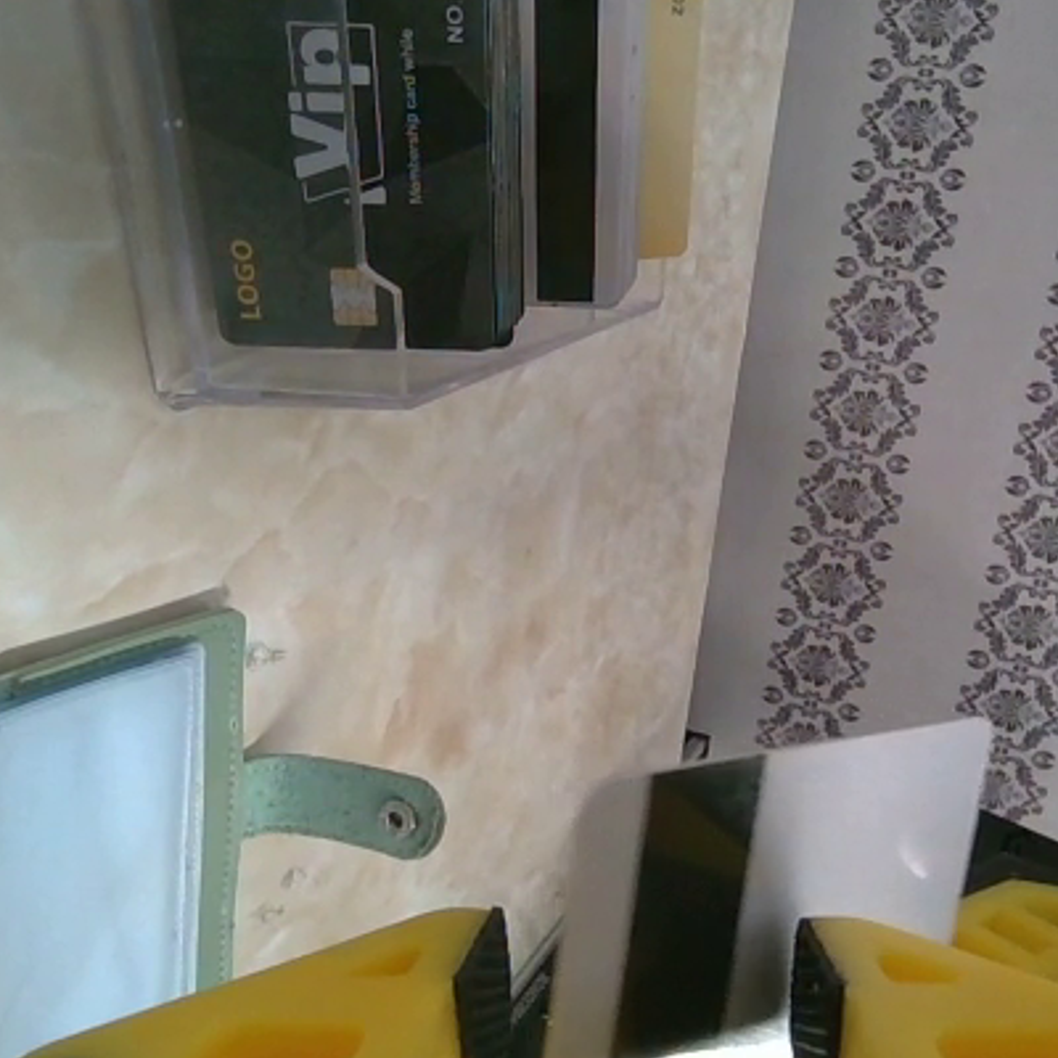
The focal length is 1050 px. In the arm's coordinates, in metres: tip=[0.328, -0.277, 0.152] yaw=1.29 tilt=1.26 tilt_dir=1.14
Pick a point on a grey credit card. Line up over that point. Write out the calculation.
Grey credit card: pixel (800, 826)
Going straight down, the gripper lands at: (652, 962)
Gap right in the image ~ 0.010 m
Gap up in the image ~ 0.011 m
Image right, in the arm's axes = (cos(yaw), sin(yaw)) = (cos(1.29), sin(1.29)) = (0.277, 0.961)
Image up, in the arm's axes = (-sin(yaw), cos(yaw)) = (-0.961, 0.277)
Move = gap right * image right + gap up * image up = 0.010 * (0.277, 0.961) + 0.011 * (-0.961, 0.277) = (-0.008, 0.013) m
New position = tip + move = (0.328, -0.277) + (-0.008, 0.013) = (0.320, -0.264) m
Length of the move = sqrt((-0.008)**2 + 0.013**2) = 0.015 m
Lined up before the move (within 0.02 m)? 0.015 < 0.02, so yes
